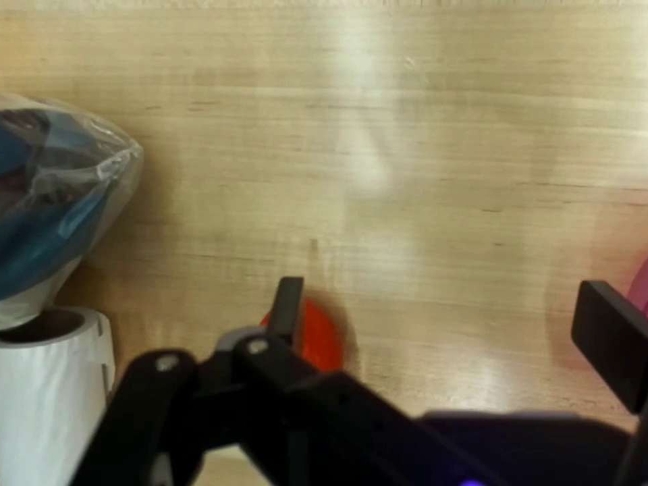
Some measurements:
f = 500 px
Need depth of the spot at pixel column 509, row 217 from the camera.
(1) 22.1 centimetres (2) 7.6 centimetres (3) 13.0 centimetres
1
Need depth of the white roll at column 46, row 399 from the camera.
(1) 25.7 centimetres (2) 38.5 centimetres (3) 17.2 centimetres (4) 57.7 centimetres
1
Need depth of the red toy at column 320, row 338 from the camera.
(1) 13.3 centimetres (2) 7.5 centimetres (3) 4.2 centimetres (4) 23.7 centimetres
4
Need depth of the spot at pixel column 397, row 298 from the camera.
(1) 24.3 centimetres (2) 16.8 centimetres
1
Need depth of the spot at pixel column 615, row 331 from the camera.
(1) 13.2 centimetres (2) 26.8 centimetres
1
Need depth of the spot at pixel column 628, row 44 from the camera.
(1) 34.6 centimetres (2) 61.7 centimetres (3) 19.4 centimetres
3
